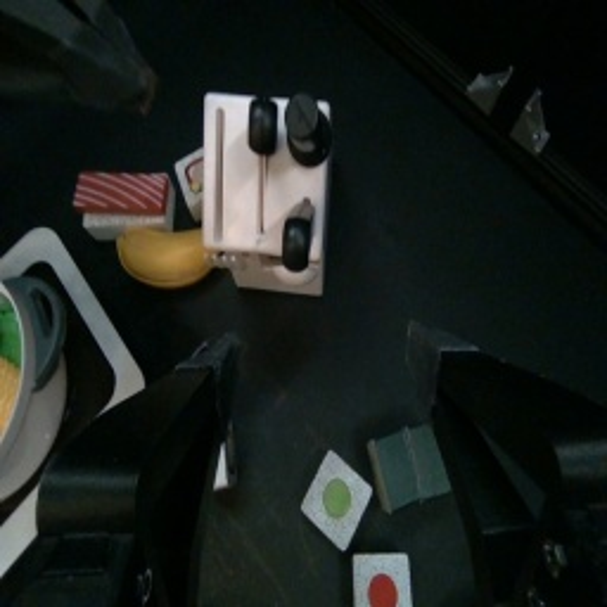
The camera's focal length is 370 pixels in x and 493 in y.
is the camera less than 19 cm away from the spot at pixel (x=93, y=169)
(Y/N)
N

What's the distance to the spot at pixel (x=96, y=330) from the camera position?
27.3 cm

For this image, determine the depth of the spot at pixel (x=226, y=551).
26.2 cm

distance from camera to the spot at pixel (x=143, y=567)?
7.3 cm

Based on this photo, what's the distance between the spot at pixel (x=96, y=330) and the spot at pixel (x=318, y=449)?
17.7 cm

